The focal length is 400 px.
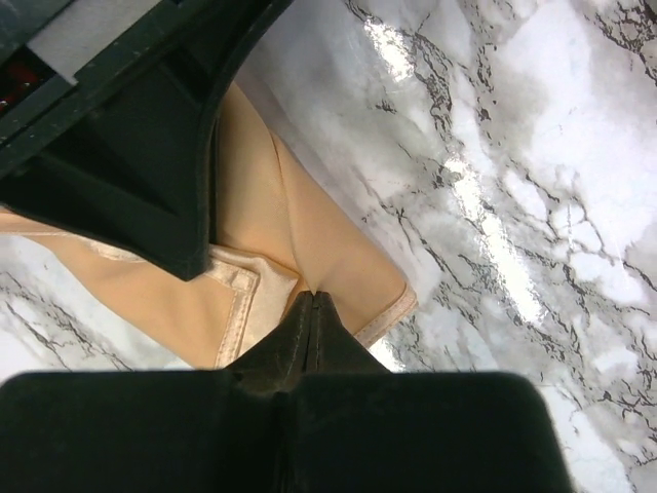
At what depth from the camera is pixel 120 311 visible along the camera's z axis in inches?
6.86

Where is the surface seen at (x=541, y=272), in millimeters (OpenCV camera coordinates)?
(85, 10, 162)

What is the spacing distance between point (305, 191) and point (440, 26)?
0.246 feet

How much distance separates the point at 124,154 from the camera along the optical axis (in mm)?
117

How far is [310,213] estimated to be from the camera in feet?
0.487

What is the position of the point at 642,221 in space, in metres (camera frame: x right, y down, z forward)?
(0.118, -0.010, 0.151)

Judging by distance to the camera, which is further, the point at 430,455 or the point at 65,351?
the point at 65,351

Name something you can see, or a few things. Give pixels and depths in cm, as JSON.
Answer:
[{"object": "napkin", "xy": [339, 247], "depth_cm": 15.0}]

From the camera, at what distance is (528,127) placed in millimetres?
146

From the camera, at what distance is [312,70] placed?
150 millimetres

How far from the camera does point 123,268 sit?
0.549ft

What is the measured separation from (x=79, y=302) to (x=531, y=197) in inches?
8.34

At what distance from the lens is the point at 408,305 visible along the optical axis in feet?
0.531

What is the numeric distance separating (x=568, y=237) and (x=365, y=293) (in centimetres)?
8.2

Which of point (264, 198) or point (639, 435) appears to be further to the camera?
point (639, 435)

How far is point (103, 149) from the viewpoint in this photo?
0.374 feet

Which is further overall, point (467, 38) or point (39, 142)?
point (467, 38)

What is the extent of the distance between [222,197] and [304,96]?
0.051 m
